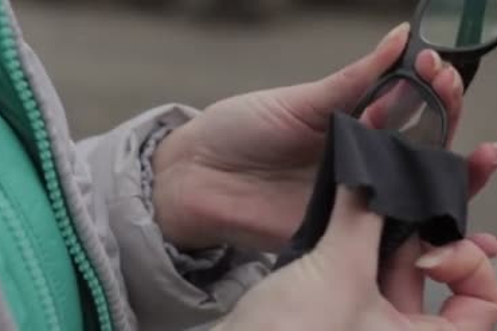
the black eyeglass frame @ x=449, y=53 depth (inches)	37.3
depth of the black cleaning cloth @ x=387, y=187 (inches)	34.8
more distant: the surface at x=30, y=143 or the surface at x=202, y=206	surface at x=202, y=206
the black eyeglass frame @ x=449, y=53–the eyeglasses @ x=453, y=32 distance (inches)	0.6
camera-to-eyeglasses @ x=453, y=32 distance (inches)	37.8
depth to the surface at x=386, y=145 (inches)	35.3
the surface at x=20, y=186 depth (inches)	34.9
